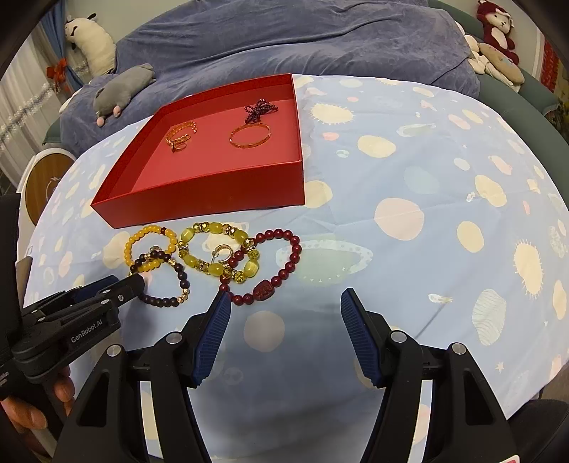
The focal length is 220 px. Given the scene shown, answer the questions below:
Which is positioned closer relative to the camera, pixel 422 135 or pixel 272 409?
pixel 272 409

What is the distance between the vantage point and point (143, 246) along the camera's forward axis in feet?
0.653

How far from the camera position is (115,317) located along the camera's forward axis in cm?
10.6

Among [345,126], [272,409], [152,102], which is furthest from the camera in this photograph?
[152,102]

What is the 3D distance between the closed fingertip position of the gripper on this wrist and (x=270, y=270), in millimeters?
43

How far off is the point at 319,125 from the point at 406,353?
27.1 centimetres

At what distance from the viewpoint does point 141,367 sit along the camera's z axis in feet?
0.200

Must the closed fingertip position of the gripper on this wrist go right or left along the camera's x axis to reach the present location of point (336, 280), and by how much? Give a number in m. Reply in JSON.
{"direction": "right", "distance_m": 0.036}

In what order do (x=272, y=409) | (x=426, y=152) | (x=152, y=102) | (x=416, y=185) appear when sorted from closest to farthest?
1. (x=272, y=409)
2. (x=416, y=185)
3. (x=426, y=152)
4. (x=152, y=102)

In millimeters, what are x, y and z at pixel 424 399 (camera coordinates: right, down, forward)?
(95, 109, 98)

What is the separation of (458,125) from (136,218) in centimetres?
48.4

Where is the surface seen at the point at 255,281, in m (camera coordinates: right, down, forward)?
(-0.023, 0.032, 0.165)

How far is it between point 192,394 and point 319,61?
0.967m

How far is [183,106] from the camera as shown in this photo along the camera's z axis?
1.012 ft

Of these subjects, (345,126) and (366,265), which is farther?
(345,126)

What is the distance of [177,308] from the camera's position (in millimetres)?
161

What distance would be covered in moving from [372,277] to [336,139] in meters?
0.172

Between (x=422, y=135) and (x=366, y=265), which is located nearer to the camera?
(x=366, y=265)

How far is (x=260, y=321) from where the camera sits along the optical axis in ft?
0.487

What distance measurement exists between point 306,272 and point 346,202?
0.243 ft

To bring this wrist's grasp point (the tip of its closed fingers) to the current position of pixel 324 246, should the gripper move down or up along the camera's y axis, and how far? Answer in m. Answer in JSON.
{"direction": "up", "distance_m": 0.031}

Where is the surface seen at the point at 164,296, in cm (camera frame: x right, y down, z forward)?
(-10.5, 5.0, 16.7)

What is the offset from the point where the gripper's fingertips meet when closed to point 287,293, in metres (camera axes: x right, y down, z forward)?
(0.000, 0.002, 0.027)

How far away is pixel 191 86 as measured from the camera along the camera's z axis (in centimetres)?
69.3

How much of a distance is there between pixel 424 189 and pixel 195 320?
0.728 ft

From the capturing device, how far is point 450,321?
122mm

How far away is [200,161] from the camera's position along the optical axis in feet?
0.839
